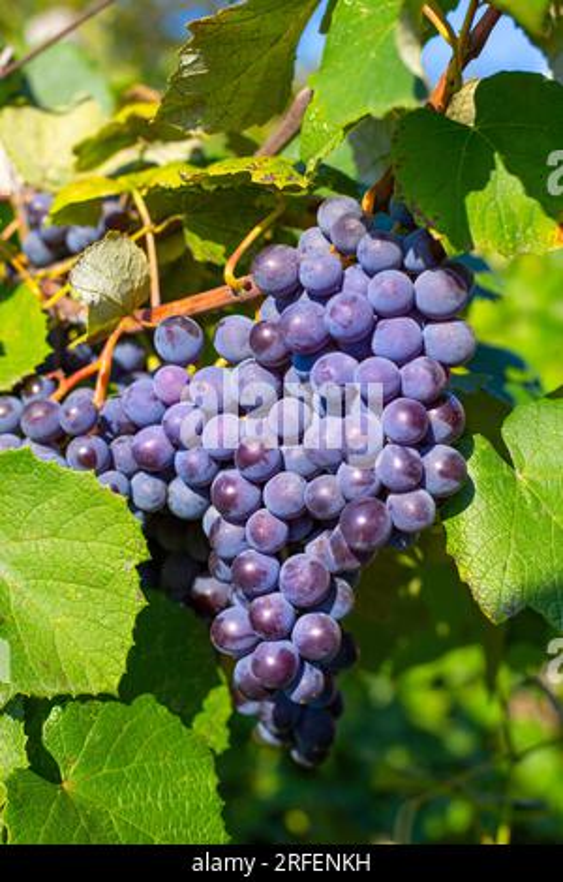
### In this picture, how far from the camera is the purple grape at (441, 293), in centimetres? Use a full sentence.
The z-distance from the camera to the purple grape at (441, 293) is 49.8 cm.

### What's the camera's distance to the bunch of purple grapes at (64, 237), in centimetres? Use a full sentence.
Measured from the camera, the bunch of purple grapes at (64, 237) is 63.3 cm away.

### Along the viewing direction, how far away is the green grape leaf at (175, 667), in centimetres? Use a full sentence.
Seen from the camera, the green grape leaf at (175, 667) lies at a depth of 58.1 cm.

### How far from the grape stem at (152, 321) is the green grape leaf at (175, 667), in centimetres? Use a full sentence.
The 3D distance between the green grape leaf at (175, 667) and the grape stem at (152, 321) comes to 11.5 cm.

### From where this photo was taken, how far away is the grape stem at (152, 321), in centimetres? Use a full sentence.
In this image, the depth of the grape stem at (152, 321) is roughly 55.9 cm.

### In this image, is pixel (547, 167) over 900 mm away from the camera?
Nope

